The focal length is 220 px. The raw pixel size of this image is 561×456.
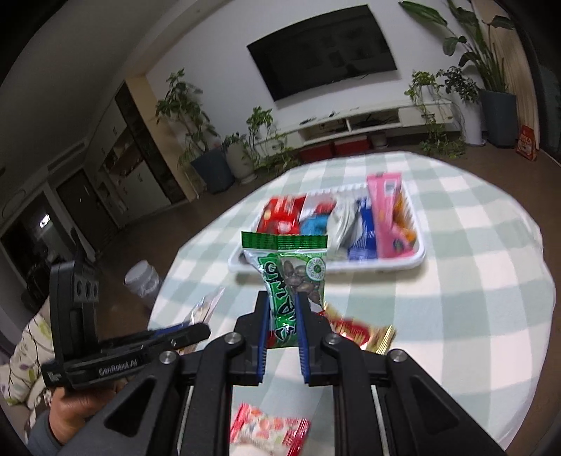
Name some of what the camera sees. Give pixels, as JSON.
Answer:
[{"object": "red-and-white packet", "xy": [270, 430]}]

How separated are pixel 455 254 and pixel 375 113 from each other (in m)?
1.990

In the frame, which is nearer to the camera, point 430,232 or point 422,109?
point 430,232

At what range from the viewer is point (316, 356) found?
0.240 ft

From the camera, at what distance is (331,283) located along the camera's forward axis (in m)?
0.252

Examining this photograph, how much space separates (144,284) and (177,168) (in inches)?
89.96

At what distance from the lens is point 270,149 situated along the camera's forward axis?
6.766 ft

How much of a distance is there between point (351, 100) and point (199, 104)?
180.4 cm

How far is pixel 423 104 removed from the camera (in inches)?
47.20

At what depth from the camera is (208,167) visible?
2328 mm

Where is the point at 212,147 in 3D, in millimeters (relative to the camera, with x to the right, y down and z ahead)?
(-840, -1170, 2356)

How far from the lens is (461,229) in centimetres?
21.5

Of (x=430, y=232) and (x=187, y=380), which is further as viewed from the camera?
(x=430, y=232)

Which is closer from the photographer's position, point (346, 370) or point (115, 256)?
point (346, 370)

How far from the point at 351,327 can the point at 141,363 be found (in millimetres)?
178

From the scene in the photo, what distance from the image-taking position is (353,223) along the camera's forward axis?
268mm

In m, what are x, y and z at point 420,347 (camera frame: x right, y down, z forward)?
(0.125, 0.093, 0.148)

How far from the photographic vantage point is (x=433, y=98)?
115.0cm
